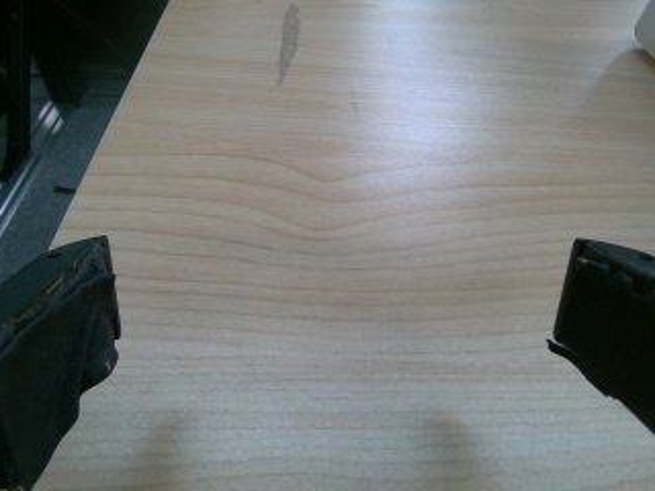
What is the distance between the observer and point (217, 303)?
0.13m

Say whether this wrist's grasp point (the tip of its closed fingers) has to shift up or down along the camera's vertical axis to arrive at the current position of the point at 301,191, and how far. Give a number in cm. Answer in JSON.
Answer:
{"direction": "up", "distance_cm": 2.6}

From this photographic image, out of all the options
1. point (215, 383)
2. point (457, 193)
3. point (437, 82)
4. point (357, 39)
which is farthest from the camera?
point (357, 39)

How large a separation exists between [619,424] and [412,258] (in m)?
0.07

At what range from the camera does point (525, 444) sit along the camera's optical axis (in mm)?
114

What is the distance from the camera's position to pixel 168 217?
0.15 m

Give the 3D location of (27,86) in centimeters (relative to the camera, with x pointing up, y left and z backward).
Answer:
(35.2, 66.4, -91.9)

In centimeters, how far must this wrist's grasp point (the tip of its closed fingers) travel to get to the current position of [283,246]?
3.6

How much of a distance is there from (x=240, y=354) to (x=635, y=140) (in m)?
0.20

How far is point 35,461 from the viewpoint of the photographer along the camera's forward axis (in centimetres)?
6.2

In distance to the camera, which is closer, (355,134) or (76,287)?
(76,287)

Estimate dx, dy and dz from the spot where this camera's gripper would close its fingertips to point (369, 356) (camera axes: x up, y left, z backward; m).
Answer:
(-0.024, -0.011, -0.011)

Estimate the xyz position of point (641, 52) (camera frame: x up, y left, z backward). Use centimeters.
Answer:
(10.9, -17.5, -26.3)

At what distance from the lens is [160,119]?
18.0 cm

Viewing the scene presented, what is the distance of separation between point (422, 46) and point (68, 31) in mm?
1107

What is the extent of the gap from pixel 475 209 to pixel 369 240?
0.04m

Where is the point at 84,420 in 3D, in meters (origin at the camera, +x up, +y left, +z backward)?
(-0.043, 0.059, -0.103)

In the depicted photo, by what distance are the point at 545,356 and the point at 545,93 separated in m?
0.15

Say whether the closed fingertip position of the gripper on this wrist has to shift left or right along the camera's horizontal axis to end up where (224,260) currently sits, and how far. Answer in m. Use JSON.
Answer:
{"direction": "left", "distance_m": 0.034}

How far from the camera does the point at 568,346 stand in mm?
89

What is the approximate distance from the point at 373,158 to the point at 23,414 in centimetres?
14.7

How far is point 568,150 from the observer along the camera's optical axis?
19.6 centimetres

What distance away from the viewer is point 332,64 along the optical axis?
222mm

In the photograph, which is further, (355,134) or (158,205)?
(355,134)

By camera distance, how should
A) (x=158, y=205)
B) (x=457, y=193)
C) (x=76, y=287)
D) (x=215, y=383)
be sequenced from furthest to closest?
(x=457, y=193) → (x=158, y=205) → (x=215, y=383) → (x=76, y=287)

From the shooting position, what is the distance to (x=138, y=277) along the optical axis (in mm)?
131
